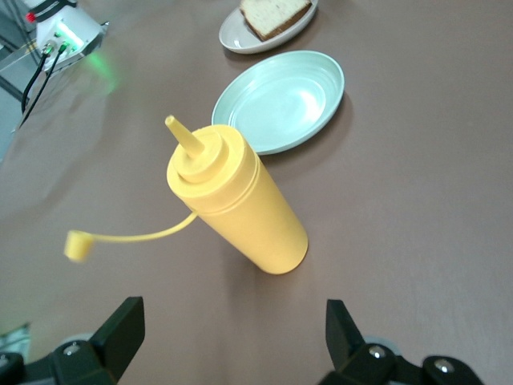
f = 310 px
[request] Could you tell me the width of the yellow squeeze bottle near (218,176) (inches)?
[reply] about 2.3 in
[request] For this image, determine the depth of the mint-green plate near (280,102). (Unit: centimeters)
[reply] about 45.8 cm
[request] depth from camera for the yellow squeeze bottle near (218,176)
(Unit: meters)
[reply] about 0.196 m
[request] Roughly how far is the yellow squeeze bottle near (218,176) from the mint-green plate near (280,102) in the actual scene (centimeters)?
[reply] about 29.5 cm
